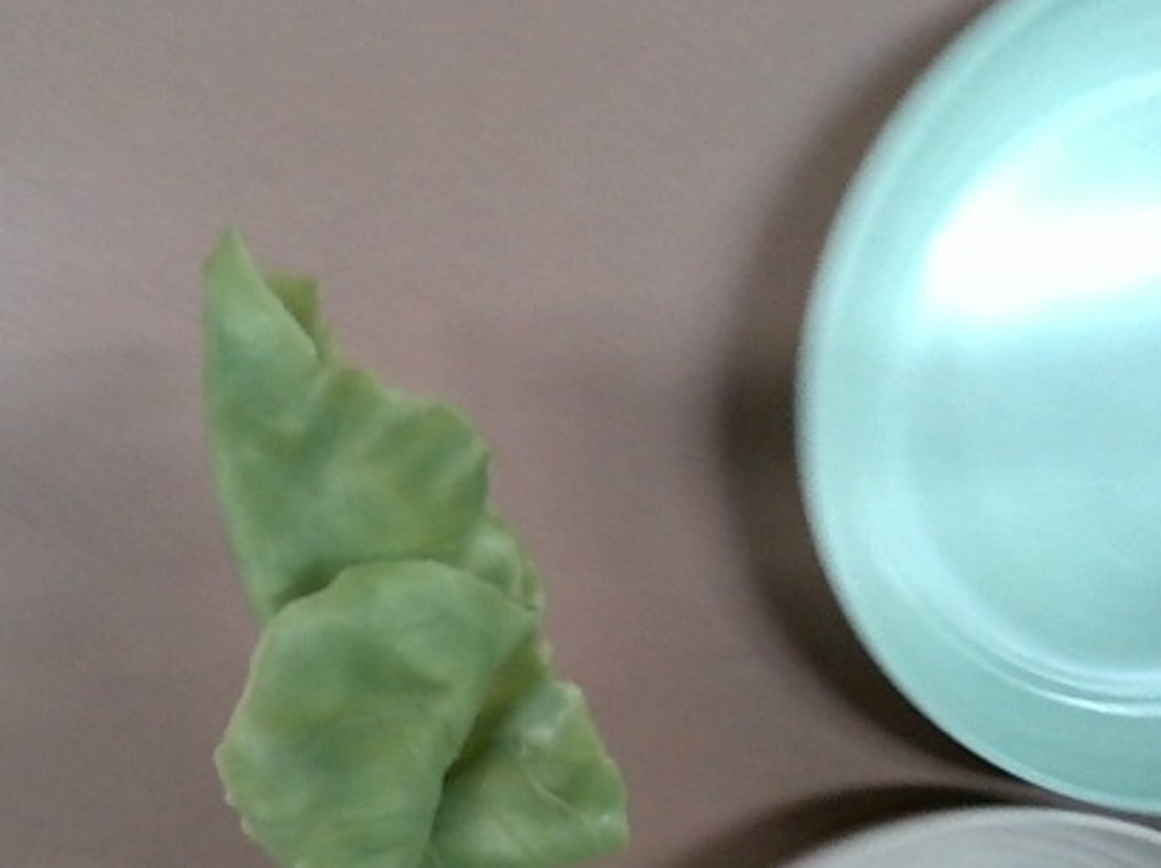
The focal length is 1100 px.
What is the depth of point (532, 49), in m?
0.247
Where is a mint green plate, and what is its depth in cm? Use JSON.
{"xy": [1071, 367], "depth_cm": 25.6}
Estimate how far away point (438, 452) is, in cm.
13.9
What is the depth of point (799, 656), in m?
0.276
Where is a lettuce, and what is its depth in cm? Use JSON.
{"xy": [410, 744], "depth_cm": 13.2}
